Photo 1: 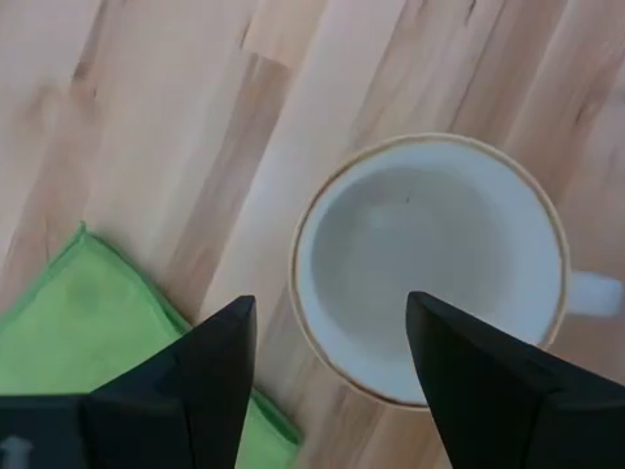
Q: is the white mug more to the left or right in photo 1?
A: right
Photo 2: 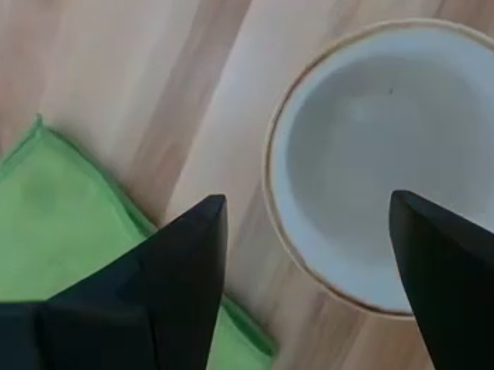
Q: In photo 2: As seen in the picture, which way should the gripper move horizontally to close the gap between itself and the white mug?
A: right
